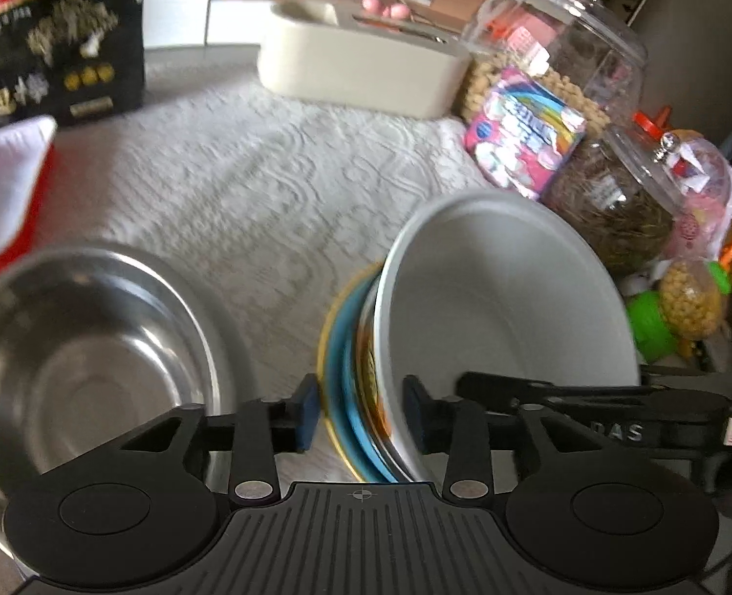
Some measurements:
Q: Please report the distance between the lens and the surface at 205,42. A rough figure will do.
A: 46 inches
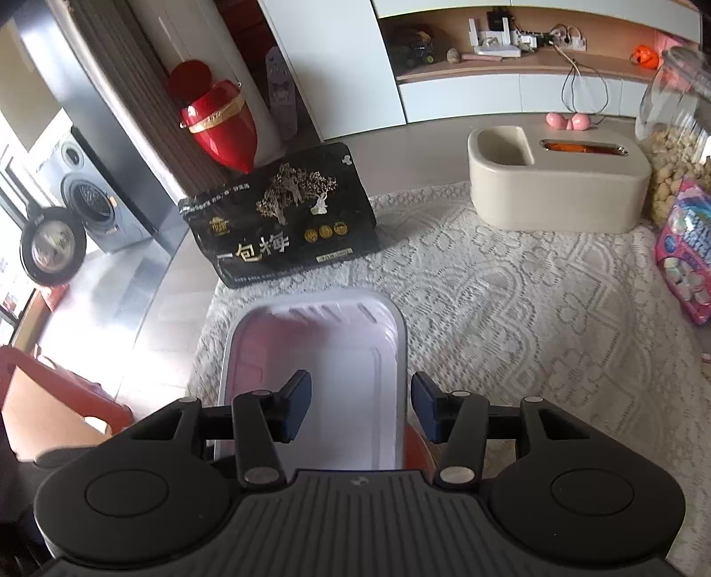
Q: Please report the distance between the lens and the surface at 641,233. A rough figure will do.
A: 13 inches
